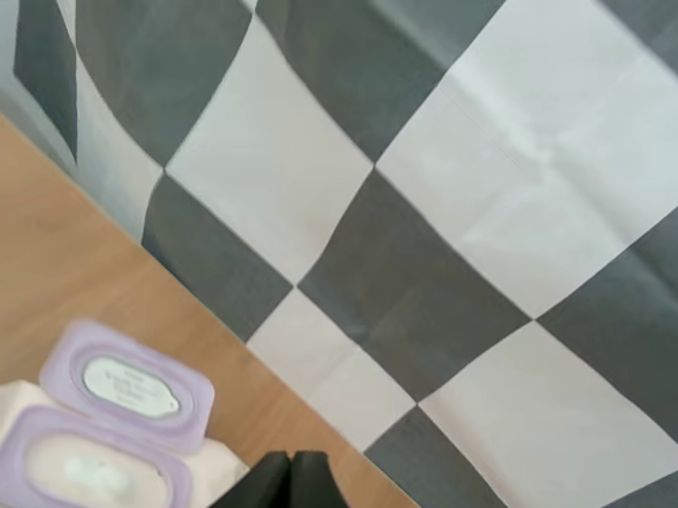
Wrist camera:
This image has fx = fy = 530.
* **range to the lilac lid at <111, 378>:** 0.353 m.
* **the lilac lid at <111, 378> length:** 0.110 m.
